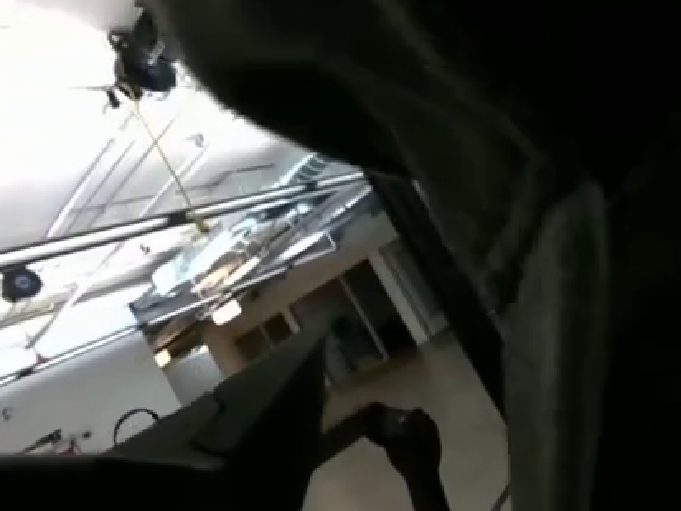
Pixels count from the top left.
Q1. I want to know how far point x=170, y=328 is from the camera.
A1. From where the picture was taken, point x=170, y=328 is about 5.17 metres away.

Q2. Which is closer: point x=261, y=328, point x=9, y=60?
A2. Between point x=261, y=328 and point x=9, y=60, the one that comes first in depth is point x=9, y=60.

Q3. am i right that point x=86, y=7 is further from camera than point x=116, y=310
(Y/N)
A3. N.

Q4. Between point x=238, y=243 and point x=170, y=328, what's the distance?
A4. Measured point to point, point x=238, y=243 and point x=170, y=328 are 1.03 metres apart.

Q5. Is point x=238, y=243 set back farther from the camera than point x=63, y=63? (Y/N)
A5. Y.

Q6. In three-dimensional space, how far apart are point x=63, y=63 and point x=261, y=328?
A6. A straight line from point x=63, y=63 to point x=261, y=328 would be 3.00 metres long.

